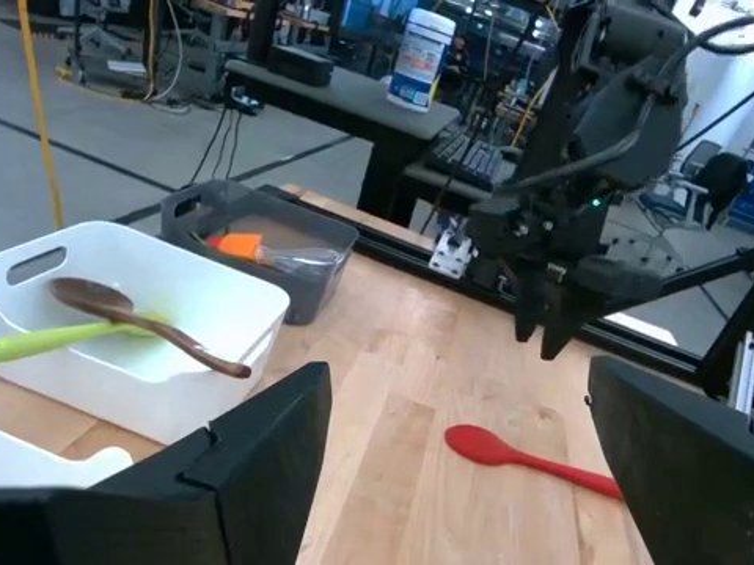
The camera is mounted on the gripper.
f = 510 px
- Please say if the red utensil near (476, 444) is on the left or right of the tool.
A. right B. left
- A
- For alignment with the wooden spoon near (85, 295), would you move the gripper left or right?
A. left B. right
- A
- What depth would a depth sensor at the camera report for the lime-green spoon near (19, 346)?
A. 21 cm B. 30 cm
- B
- Is the tool tip left of the lime-green spoon near (19, 346)?
A. No B. Yes
- A
- vertical distance from gripper axis to the red utensil near (476, 444) (end-effector frame)?
A. 24 cm down B. 24 cm up
- A
